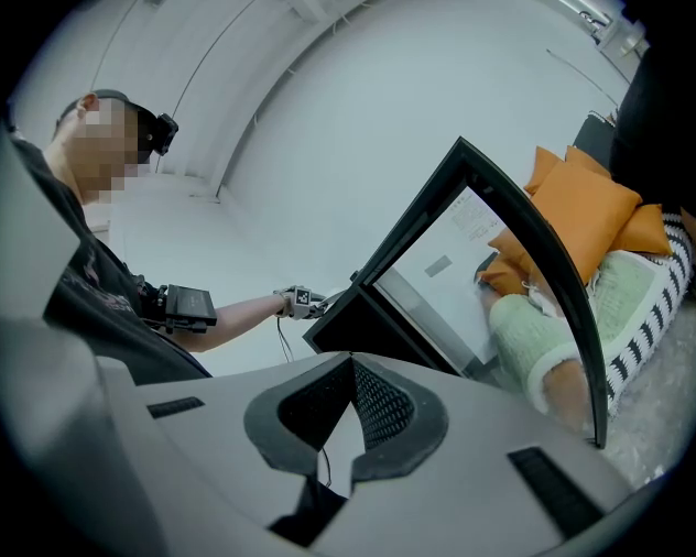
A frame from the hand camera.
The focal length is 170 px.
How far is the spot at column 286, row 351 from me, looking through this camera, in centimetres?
90.1cm
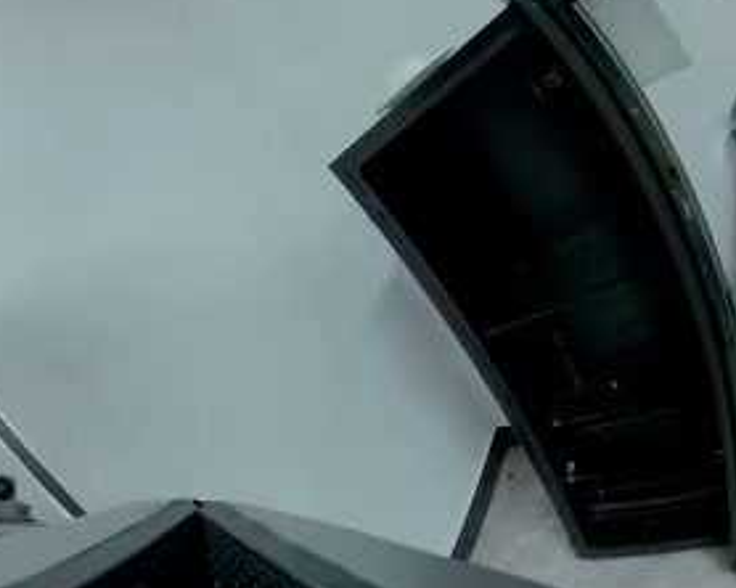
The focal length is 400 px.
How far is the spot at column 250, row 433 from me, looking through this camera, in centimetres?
75.4cm
